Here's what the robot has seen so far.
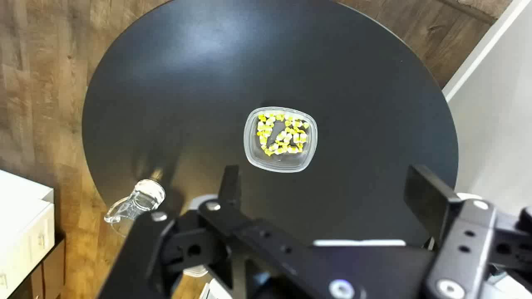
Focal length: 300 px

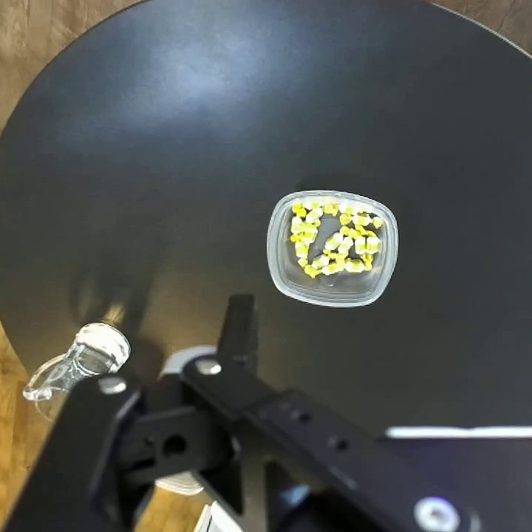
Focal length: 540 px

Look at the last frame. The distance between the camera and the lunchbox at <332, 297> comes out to 31.3 in.
